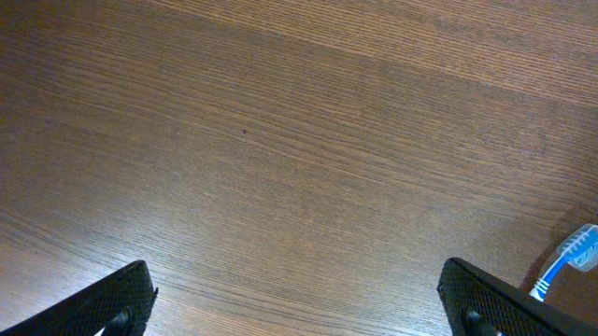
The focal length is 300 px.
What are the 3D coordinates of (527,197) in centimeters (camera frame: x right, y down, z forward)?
(19.9, 2.5, 26.3)

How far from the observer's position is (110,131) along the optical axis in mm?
300

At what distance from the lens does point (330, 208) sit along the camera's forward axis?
11.16 inches

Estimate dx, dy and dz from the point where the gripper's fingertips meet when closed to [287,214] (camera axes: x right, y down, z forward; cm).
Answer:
(-1.1, 0.9, 19.3)

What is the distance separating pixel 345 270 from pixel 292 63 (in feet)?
0.652

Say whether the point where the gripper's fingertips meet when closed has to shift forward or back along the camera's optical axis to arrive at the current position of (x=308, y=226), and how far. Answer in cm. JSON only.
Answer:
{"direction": "forward", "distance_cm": 19.2}

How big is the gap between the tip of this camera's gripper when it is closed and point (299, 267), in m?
0.207

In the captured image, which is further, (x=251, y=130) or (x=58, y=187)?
(x=58, y=187)

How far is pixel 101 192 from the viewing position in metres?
0.308

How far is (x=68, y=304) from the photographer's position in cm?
6.5

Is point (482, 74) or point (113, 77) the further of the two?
point (113, 77)

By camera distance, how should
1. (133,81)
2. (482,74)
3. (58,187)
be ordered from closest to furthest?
(482,74)
(133,81)
(58,187)

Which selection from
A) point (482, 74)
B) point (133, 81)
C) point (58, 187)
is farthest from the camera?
point (58, 187)

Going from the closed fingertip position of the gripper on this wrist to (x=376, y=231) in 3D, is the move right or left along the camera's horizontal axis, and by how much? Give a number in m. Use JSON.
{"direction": "right", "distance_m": 0.071}

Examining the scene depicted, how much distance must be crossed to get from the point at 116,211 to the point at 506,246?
1.235ft

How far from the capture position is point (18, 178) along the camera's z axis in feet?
1.042

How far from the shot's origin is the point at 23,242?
325 millimetres

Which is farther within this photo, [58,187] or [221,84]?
[58,187]

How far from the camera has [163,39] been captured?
285 millimetres

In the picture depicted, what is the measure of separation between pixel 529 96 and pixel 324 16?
0.618 feet

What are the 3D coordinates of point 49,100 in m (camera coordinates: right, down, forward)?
(-0.254, -0.070, 0.304)

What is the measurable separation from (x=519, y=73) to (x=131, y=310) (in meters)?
0.312

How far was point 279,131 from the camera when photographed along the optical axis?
0.281 metres

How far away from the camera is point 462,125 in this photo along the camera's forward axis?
263mm

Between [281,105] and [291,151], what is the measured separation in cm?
4.3

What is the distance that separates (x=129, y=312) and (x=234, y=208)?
21.2 cm

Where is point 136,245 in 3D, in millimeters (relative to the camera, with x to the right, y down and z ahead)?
(-168, 79, 310)
